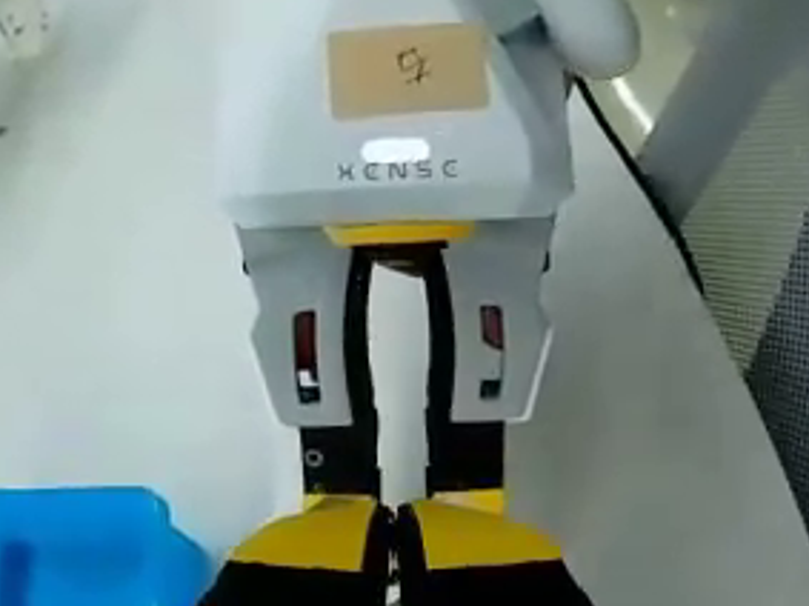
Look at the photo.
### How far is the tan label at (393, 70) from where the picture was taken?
~9 cm

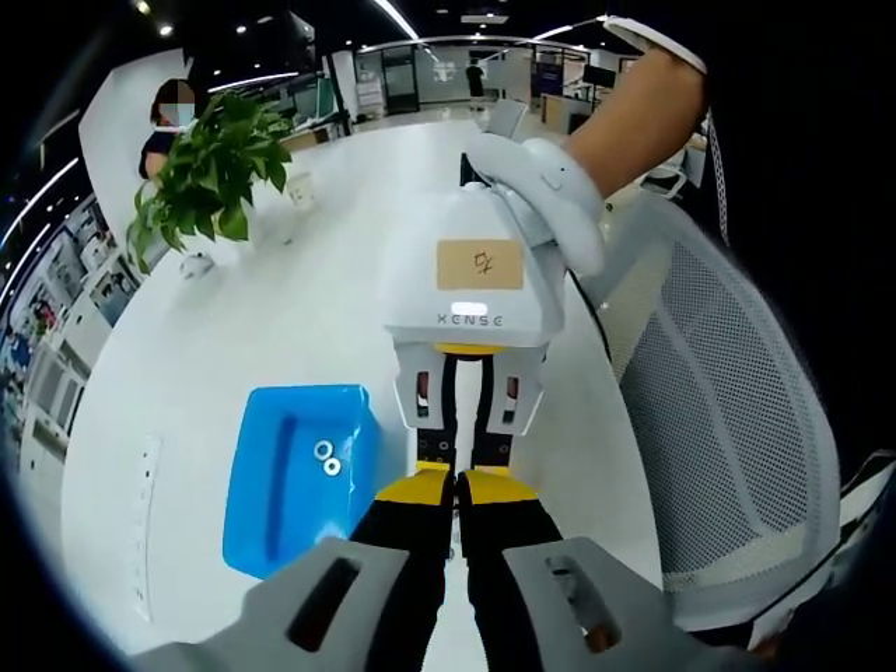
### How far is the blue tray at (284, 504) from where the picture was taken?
~20 cm

